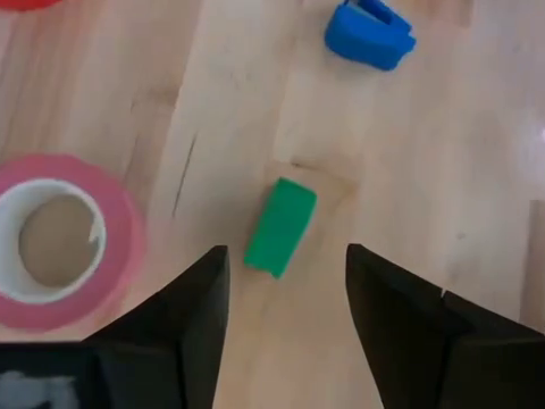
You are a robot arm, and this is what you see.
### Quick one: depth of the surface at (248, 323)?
15.2 centimetres

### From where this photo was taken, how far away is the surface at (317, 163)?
16.6 centimetres

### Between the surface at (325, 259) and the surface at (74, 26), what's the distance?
14.9 centimetres

